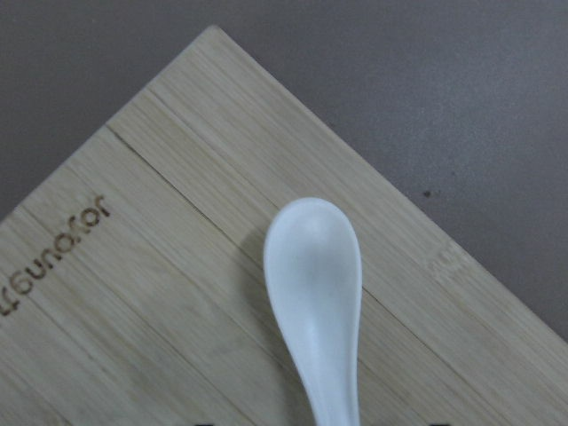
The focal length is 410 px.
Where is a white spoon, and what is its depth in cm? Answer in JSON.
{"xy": [312, 257], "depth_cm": 15.0}
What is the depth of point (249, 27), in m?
0.19
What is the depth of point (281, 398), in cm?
15.9
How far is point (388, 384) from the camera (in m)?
0.16
